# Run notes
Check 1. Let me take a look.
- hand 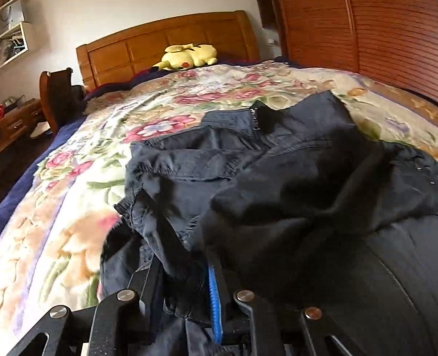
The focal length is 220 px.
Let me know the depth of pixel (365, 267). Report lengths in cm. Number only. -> 15.1
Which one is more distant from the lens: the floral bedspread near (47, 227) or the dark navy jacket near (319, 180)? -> floral bedspread
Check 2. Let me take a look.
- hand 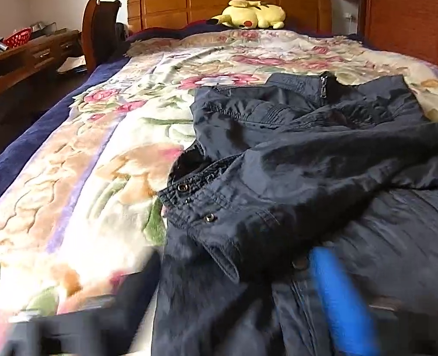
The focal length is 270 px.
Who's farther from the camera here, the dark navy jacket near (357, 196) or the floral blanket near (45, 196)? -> floral blanket
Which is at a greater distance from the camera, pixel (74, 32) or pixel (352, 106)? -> pixel (74, 32)
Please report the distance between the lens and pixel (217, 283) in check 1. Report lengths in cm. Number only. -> 7.9
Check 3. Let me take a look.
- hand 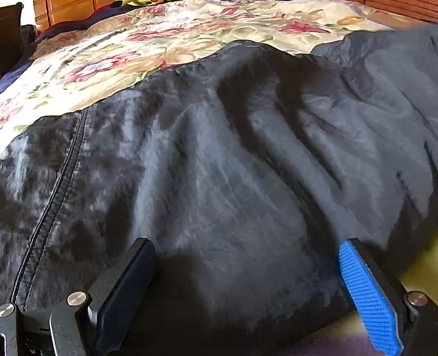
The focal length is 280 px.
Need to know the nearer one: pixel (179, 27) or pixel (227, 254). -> pixel (227, 254)
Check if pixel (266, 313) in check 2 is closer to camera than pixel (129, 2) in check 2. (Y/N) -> Y
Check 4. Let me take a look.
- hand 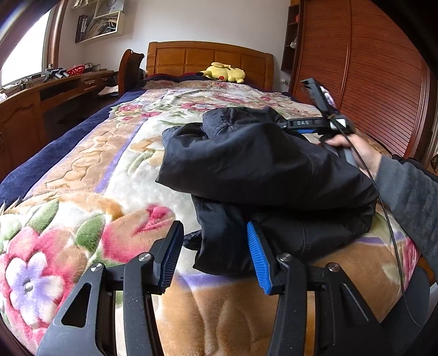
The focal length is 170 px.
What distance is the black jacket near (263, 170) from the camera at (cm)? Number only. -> 10.4
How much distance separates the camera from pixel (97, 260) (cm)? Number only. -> 11.7
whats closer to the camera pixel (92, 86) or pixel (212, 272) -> pixel (212, 272)
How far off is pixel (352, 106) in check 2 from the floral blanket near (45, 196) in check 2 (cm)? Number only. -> 47.4
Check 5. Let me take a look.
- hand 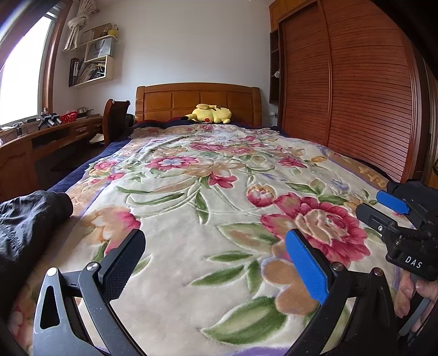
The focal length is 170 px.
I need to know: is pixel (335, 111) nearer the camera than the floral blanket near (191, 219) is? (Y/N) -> N
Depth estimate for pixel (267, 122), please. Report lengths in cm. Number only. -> 200.2
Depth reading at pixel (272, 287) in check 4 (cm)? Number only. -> 5.9
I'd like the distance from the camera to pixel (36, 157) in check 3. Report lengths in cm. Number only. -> 18.5
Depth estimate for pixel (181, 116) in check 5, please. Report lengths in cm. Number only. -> 167.5
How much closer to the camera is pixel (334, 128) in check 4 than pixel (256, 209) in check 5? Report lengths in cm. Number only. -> 16.6
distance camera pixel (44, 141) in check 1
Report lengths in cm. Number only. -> 102.6
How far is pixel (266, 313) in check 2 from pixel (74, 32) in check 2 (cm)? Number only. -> 206.3
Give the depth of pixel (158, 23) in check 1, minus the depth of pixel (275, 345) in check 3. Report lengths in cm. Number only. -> 132.8
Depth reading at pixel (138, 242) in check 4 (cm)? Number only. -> 14.1
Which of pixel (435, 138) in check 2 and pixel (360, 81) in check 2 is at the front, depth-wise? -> pixel (435, 138) in check 2
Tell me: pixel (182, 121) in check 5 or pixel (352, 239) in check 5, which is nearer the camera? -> pixel (352, 239) in check 5
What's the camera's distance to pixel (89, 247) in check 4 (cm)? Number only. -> 12.5
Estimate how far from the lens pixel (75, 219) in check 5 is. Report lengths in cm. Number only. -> 29.6
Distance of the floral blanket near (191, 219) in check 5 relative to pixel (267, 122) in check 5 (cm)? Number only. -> 199.5
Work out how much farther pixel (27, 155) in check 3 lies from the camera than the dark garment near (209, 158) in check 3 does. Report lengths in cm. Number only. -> 3.1
